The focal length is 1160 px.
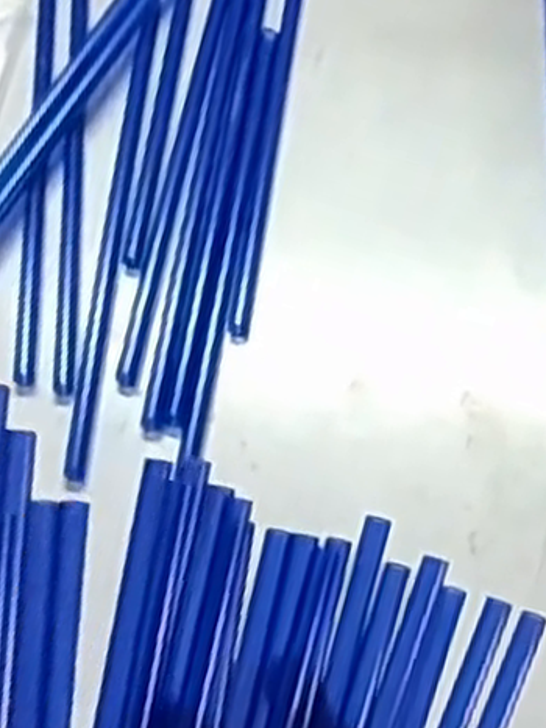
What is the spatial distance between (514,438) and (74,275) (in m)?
0.196

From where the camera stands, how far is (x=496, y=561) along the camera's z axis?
0.426m

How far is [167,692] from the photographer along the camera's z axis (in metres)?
0.318

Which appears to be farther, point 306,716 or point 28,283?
point 28,283

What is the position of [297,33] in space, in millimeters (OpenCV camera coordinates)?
(12, -156, 568)

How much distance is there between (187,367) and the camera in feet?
1.554

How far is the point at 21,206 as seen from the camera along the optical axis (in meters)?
0.514

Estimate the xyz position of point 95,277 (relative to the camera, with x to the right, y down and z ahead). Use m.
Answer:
(-0.074, -0.036, 0.500)

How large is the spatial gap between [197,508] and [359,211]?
0.754 ft

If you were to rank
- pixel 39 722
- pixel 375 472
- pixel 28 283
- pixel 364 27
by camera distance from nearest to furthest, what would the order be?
pixel 39 722 → pixel 375 472 → pixel 28 283 → pixel 364 27

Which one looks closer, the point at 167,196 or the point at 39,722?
the point at 39,722

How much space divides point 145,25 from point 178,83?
0.124ft

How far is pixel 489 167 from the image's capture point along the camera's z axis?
52.9cm

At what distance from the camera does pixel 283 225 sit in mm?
518

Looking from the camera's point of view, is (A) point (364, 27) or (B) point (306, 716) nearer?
(B) point (306, 716)

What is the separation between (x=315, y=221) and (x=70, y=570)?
23.8cm

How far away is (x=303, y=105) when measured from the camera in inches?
21.67

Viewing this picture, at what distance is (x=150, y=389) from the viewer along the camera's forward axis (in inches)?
18.52

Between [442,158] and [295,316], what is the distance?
108mm

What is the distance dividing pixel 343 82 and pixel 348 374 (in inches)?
6.19

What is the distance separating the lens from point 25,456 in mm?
322

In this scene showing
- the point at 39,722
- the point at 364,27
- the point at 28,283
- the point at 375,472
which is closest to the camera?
the point at 39,722

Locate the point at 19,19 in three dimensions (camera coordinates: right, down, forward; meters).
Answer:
(-0.119, -0.161, 0.572)
